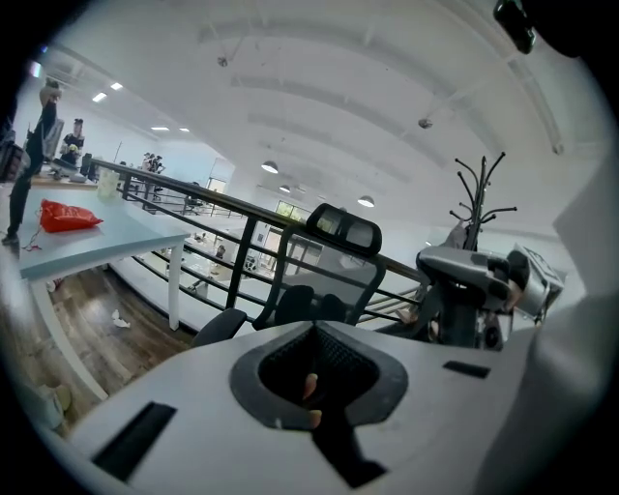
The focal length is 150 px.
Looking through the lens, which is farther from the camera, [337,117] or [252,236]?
[337,117]

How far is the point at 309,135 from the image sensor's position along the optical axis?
343.3 cm

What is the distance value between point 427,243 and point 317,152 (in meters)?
4.264

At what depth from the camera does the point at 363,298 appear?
2.179 feet

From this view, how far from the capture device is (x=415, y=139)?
7.577 ft

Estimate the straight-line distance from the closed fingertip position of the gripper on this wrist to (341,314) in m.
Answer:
0.621

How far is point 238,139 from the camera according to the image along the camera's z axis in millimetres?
3678

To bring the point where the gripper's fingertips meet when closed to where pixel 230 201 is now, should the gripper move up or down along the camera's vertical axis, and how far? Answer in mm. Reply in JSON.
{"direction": "up", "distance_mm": 331}

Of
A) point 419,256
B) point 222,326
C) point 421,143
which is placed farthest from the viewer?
point 421,143

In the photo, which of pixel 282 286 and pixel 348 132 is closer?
pixel 282 286

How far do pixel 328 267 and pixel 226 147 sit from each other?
5668mm

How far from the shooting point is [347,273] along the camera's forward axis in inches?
26.65

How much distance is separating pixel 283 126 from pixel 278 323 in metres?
4.470

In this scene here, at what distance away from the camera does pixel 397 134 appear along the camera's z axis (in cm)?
245.0

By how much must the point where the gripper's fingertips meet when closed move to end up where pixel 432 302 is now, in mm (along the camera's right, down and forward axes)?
(122, 5, 15)

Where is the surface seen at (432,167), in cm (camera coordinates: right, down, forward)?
(307.9, -203.8, 278.2)

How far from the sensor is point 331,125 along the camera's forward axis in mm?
2909

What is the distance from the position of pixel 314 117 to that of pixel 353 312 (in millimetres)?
4033

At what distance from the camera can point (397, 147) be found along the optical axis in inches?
110.27

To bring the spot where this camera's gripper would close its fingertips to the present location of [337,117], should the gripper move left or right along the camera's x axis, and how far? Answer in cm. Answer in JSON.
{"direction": "right", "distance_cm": 58.3}

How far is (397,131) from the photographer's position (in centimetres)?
235.0

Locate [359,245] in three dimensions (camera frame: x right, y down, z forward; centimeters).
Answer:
(22.8, -1.4, 67.0)

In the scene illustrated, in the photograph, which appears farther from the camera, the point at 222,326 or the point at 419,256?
the point at 222,326

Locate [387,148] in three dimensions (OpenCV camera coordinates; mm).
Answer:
(1904, -2495, 2988)

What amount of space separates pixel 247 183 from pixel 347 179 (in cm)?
358.6

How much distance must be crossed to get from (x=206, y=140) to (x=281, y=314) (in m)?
5.846

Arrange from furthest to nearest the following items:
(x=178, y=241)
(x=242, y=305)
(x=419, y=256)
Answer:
(x=242, y=305) → (x=178, y=241) → (x=419, y=256)
